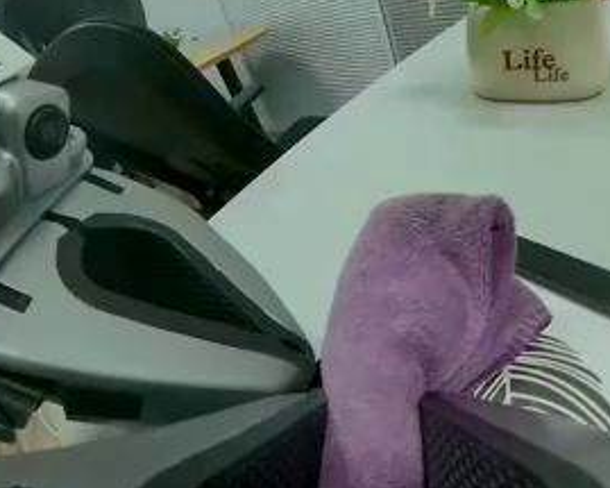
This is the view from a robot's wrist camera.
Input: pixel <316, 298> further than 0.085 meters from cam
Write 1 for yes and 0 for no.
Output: 1
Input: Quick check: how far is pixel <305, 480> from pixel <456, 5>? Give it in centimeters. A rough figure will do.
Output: They're about 152 centimeters apart.
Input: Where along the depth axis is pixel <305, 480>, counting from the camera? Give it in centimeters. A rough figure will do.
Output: Depth: 9 centimeters.
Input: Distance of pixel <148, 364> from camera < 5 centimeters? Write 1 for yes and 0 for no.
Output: 0
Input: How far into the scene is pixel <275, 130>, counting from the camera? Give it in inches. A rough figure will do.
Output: It's roughly 96 inches from the lens.
